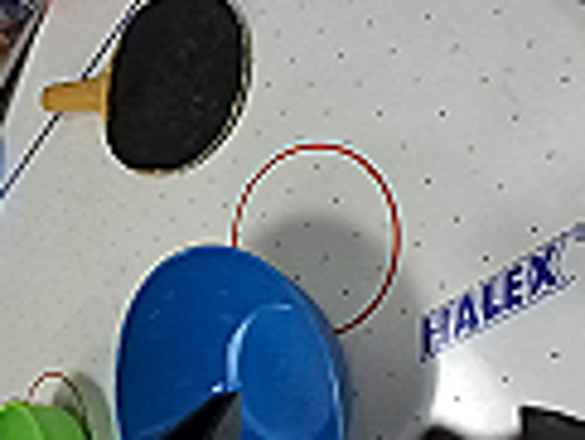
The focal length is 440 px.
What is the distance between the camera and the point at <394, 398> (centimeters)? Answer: 23.2 centimeters
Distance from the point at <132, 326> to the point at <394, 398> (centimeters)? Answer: 16.0 centimeters
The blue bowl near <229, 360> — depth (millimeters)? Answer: 296 millimeters
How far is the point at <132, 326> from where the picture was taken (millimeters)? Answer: 272 millimeters
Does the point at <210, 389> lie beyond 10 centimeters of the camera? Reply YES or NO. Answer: YES
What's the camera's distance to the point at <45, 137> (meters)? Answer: 0.483 meters
